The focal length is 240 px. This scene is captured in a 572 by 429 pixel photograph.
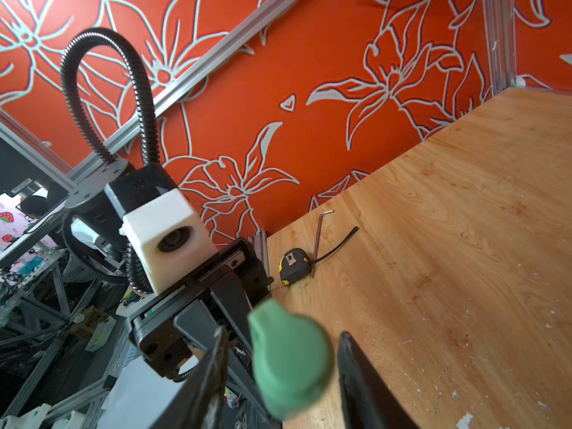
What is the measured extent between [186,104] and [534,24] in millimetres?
760

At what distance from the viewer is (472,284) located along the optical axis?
1.155 ft

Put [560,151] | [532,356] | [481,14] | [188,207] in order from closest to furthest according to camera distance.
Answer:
[188,207]
[532,356]
[560,151]
[481,14]

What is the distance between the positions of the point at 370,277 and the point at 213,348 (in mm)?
413

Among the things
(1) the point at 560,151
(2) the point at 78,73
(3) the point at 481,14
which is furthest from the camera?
(3) the point at 481,14

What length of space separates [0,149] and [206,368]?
2.856 feet

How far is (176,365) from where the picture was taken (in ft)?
0.600

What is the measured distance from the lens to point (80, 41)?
16.4cm

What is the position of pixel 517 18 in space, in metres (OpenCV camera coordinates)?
(0.503, -0.399, 0.518)

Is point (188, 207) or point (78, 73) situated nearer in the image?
point (188, 207)

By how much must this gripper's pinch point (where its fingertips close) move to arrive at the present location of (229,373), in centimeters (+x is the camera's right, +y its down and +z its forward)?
(-3.0, 3.6, 4.2)

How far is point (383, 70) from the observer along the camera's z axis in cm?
57.1

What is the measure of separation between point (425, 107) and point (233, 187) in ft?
1.811

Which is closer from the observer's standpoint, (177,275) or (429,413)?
(177,275)

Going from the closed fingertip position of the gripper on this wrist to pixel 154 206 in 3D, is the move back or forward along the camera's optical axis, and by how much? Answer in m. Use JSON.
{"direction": "forward", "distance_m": 0.024}

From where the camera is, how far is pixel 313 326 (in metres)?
0.073

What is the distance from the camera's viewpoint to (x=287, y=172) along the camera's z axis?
669 millimetres

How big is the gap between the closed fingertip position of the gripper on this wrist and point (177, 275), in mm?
105

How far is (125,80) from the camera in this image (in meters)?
0.510

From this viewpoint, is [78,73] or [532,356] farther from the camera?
[78,73]

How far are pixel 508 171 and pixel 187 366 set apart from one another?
0.572 metres

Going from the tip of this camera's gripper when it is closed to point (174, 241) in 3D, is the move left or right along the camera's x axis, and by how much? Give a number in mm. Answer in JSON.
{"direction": "left", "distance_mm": 57}

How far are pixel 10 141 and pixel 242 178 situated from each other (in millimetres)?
510

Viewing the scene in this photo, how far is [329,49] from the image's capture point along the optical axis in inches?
20.97

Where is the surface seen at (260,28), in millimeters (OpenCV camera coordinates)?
(-53, -354, 478)

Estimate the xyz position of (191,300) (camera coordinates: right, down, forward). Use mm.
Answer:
(-64, 54, 163)

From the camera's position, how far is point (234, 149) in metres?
0.616
